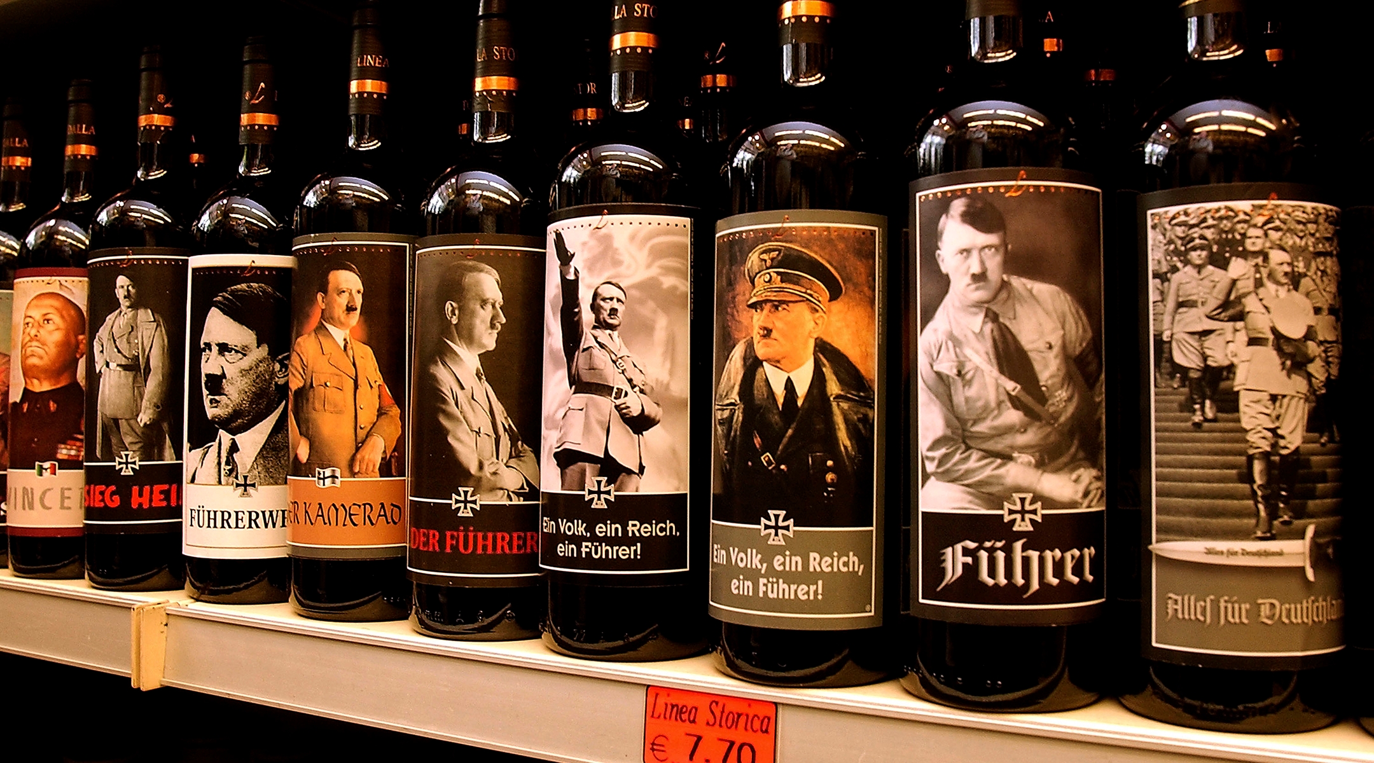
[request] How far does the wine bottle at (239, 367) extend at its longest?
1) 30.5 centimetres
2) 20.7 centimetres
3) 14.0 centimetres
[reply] 1) 30.5 centimetres
